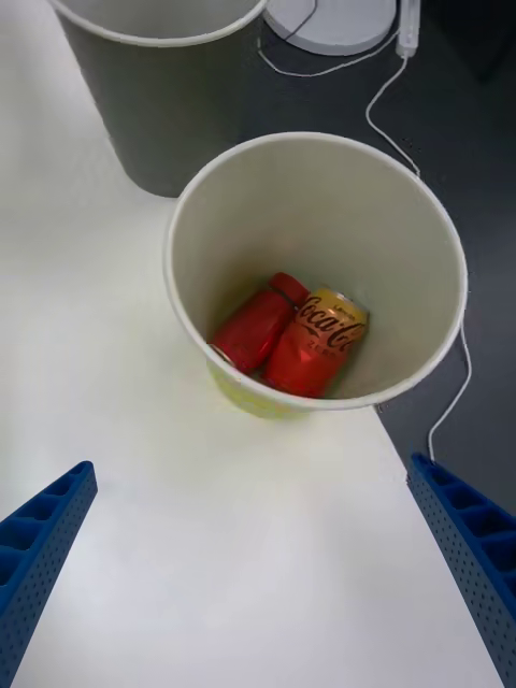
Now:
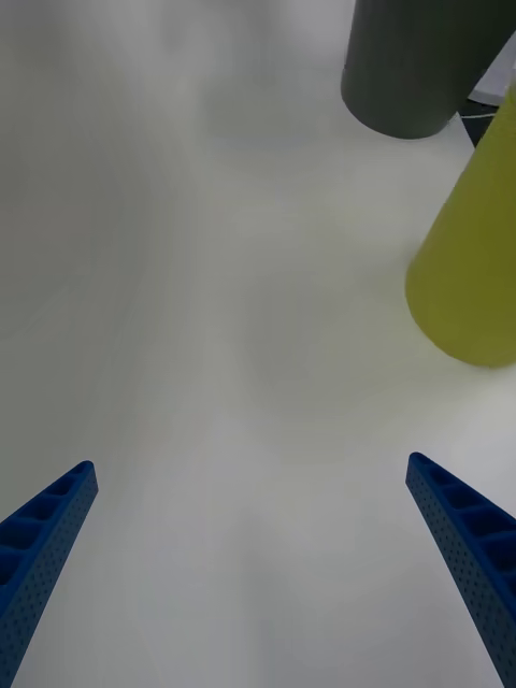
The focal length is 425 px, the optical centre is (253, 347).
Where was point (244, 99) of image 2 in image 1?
[22, 196]
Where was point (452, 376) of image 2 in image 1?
[256, 436]
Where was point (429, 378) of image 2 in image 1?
[235, 445]
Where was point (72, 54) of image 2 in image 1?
out of view
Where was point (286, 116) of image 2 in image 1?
[68, 204]
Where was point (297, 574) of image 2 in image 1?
[141, 660]
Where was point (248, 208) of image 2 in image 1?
[44, 319]
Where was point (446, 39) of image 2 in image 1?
[175, 127]
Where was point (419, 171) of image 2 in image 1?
hidden
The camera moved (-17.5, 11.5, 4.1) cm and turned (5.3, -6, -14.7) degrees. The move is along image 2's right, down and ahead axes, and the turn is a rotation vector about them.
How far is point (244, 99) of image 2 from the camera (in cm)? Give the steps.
Same point in image 1: (22, 196)
Lens distortion: small
With the camera's turn undone = (22, 196) rotated by (-5.3, 6, 14.7) degrees = (119, 200)
Parallax in x = 119 − 244 = -125 px
Pixels from centre = 119 − 253 = -134 px
Depth = (focal length × move right − pixels from centre × move ahead) ÷ parallax = (425 × (-17.5) − (-134) × 4.1) ÷ (-125) = (-7437.5 − (-549.4)) ÷ (-125) = -6888.1 ÷ (-125) = 55.1 cm
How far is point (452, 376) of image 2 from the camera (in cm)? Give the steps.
Same point in image 1: (256, 436)
Lens distortion: small
With the camera's turn undone = (256, 436) rotated by (-5.3, 6, 14.7) degrees = (272, 481)
Parallax in x = 272 − 452 = -180 px
Pixels from centre = 272 − 253 = 19 px
Depth = (focal length × move right − pixels from centre × move ahead) ÷ parallax = (425 × (-17.5) − 19 × 4.1) ÷ (-180) = (-7437.5 − 77.9) ÷ (-180) = -7515.4 ÷ (-180) = 41.8 cm
